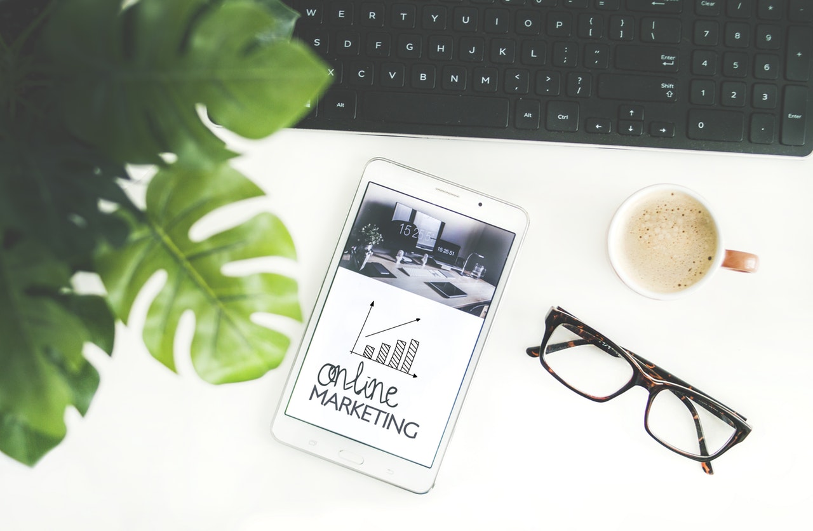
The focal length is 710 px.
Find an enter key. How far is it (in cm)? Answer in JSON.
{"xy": [794, 115], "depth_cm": 42.2}
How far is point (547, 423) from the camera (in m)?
0.441
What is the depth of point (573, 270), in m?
0.442
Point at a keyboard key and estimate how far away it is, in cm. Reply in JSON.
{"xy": [436, 110], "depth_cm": 42.6}
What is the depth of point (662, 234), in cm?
43.1
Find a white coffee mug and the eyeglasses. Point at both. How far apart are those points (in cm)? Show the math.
White coffee mug: pixel (669, 242), depth ≈ 43.1 cm
Eyeglasses: pixel (629, 371), depth ≈ 44.2 cm
Gap in the image plane ≈ 8.2 cm
Depth gap = 44.2 − 43.1 = 1.1 cm
Distance = √(gap in the image plane² + depth gap²) = √(8.2² + 1.1²) = 8.3 cm
